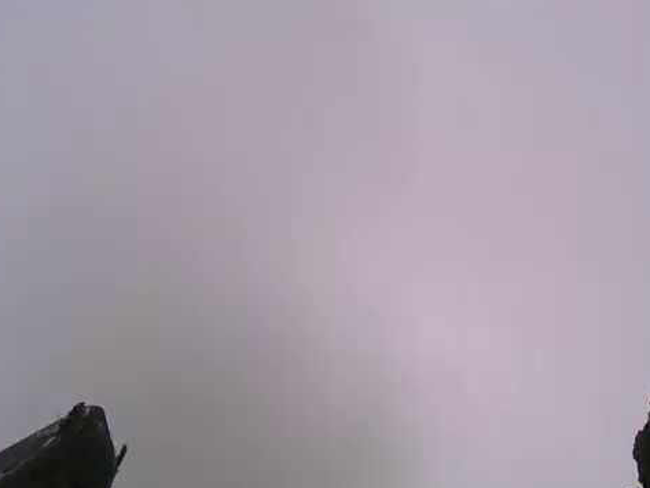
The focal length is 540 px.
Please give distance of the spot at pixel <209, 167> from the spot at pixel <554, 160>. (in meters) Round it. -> about 0.14 meters
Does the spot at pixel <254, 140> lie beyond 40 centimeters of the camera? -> no
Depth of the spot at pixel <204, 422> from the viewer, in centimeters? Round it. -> about 19 centimeters
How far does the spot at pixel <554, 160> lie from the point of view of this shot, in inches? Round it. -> about 9 inches
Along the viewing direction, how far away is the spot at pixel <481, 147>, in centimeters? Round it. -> about 22 centimeters
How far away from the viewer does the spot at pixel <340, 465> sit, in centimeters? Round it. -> about 19 centimeters
